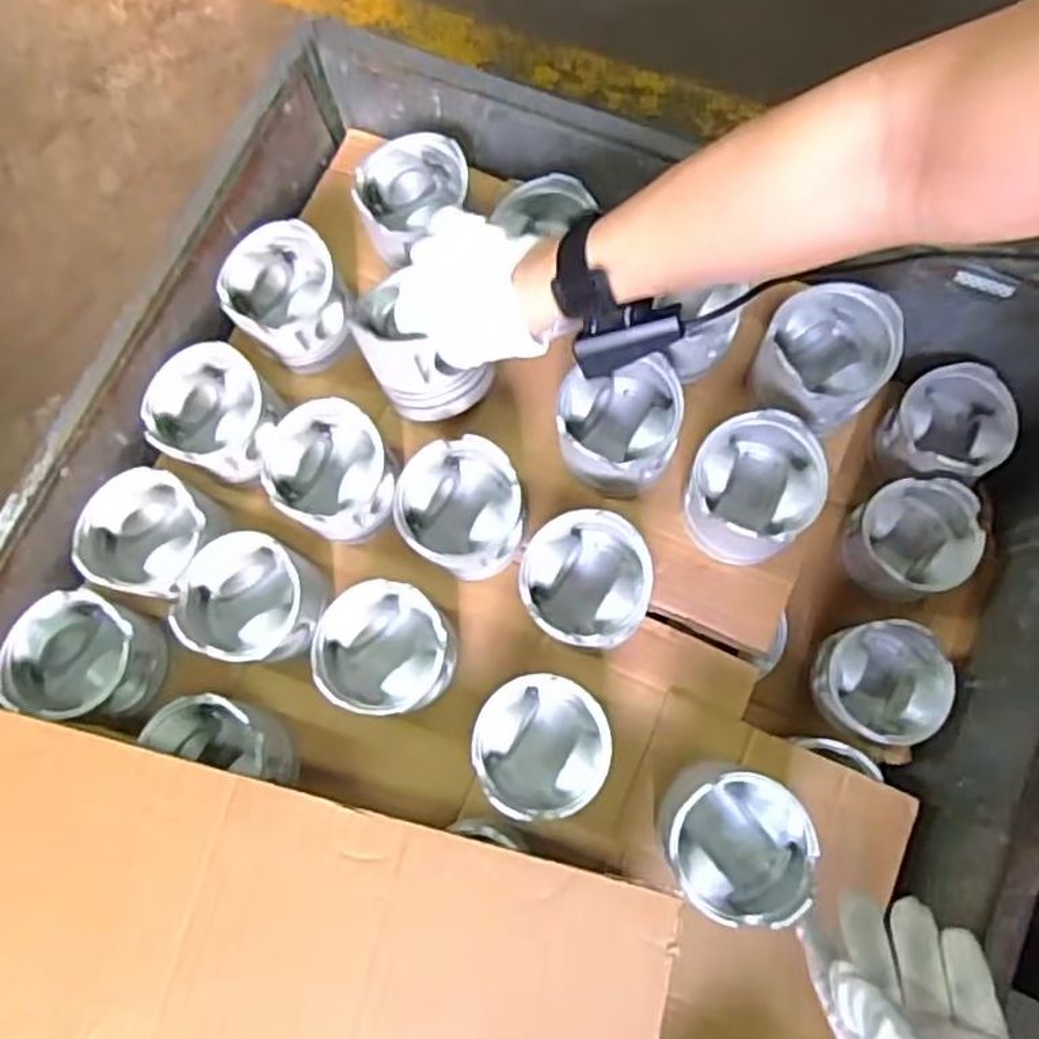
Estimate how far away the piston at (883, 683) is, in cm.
64.9
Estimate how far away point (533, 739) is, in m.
0.532
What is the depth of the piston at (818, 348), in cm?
59.7
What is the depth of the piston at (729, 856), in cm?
54.5
